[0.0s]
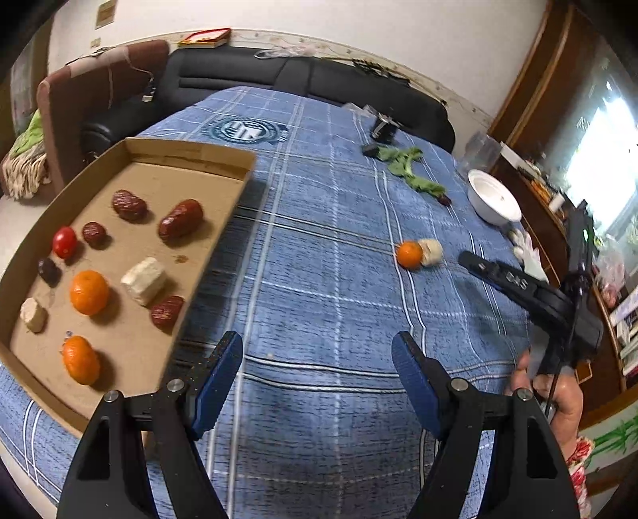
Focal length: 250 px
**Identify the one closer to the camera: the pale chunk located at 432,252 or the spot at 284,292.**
the spot at 284,292

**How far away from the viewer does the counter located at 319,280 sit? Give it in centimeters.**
~21.8 centimetres

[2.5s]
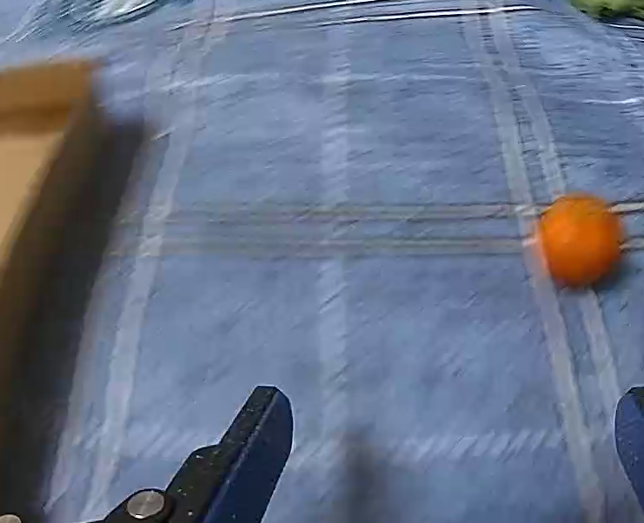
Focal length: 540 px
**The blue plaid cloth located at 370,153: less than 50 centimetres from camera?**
yes

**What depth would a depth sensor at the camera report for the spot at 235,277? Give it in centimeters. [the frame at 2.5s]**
~18.2 centimetres

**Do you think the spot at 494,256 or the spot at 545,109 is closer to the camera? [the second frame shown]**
the spot at 494,256

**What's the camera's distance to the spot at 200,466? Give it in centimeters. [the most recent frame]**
~8.9 centimetres

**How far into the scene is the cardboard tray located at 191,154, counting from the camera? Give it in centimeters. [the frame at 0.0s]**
~24.7 centimetres

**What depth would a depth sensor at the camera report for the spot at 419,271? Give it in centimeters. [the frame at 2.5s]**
~17.6 centimetres

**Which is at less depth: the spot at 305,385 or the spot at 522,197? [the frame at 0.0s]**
the spot at 305,385

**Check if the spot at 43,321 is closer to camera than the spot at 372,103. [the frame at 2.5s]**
yes

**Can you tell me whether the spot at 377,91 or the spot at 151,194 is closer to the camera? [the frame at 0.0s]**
the spot at 151,194

